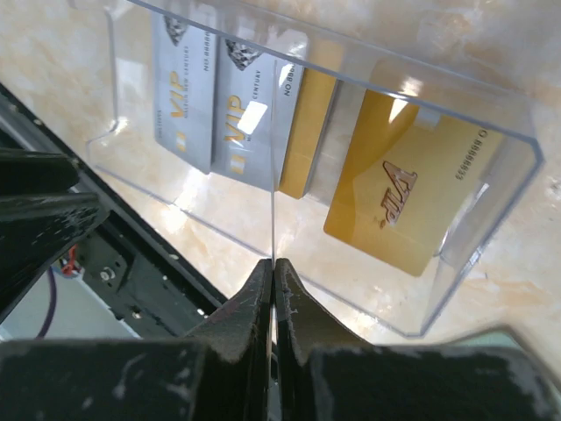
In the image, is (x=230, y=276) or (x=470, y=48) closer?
(x=470, y=48)

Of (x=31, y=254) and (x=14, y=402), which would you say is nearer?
(x=14, y=402)

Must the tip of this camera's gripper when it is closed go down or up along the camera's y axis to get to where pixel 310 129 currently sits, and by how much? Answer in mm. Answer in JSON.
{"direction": "up", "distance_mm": 63}

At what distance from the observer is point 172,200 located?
29.5cm

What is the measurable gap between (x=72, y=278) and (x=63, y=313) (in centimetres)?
9.9

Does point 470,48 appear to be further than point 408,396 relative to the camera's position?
Yes

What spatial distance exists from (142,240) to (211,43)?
0.705 ft

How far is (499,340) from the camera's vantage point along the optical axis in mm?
207

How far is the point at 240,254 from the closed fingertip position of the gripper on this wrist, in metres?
0.139

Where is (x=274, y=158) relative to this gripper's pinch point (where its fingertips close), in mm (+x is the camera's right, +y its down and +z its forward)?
(-1, -50, 59)

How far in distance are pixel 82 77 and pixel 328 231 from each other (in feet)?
0.723

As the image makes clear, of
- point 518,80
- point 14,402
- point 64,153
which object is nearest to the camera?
point 14,402

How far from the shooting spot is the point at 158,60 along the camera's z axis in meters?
0.213

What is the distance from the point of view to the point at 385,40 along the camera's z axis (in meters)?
0.171

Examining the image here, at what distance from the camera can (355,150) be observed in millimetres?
171

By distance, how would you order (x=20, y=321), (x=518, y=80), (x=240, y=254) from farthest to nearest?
(x=20, y=321) > (x=240, y=254) > (x=518, y=80)

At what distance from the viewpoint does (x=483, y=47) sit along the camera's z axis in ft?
0.504

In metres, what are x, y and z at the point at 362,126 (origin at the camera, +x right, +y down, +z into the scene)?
(0.036, -0.036, 0.164)

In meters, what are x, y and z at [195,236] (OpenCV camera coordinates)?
(-0.068, 0.020, 0.301)

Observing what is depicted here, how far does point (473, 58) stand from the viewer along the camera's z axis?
0.515 feet

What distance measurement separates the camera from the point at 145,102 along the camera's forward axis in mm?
261

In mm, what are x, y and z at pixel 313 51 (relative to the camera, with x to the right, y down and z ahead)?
(16, -75, 178)

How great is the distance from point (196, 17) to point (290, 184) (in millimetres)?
99

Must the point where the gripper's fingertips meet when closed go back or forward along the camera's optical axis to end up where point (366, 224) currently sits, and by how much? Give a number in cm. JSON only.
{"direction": "forward", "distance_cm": 3.6}

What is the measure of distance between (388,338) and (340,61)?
17.4 cm

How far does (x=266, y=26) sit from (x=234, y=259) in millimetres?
166

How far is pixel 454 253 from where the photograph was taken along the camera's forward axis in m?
0.199
